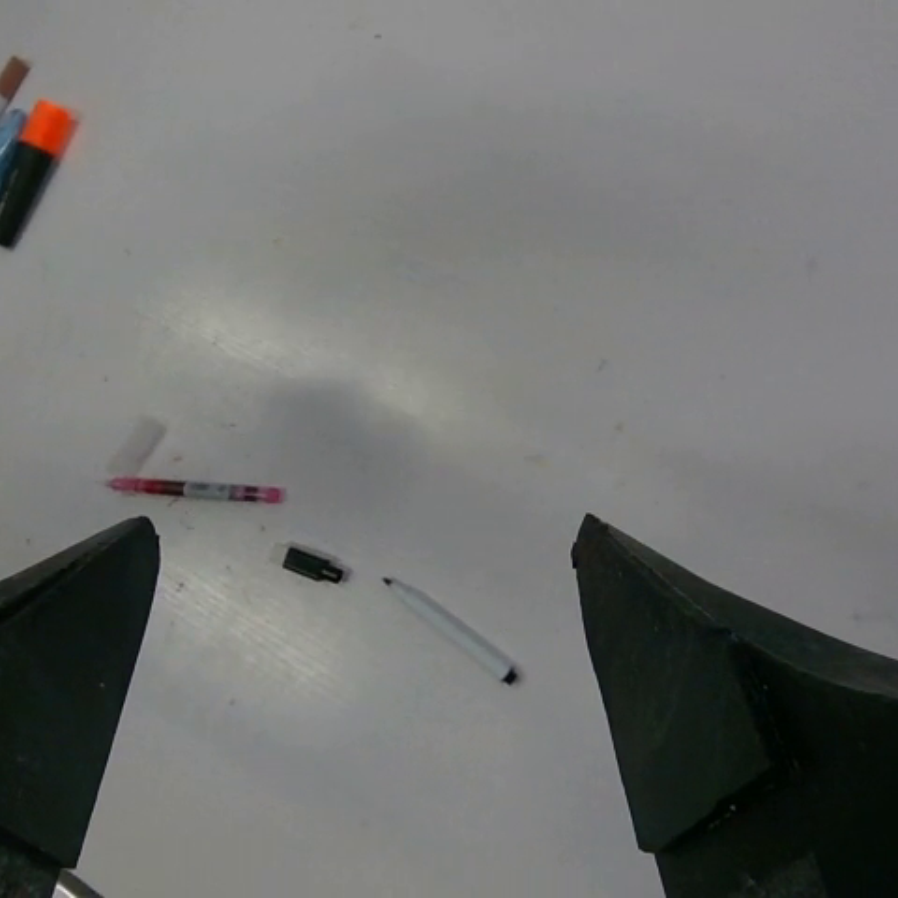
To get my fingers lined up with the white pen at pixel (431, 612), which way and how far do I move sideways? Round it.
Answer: Looks like 3 cm to the right.
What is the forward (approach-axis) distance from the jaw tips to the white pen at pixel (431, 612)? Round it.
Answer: Still 11 cm.
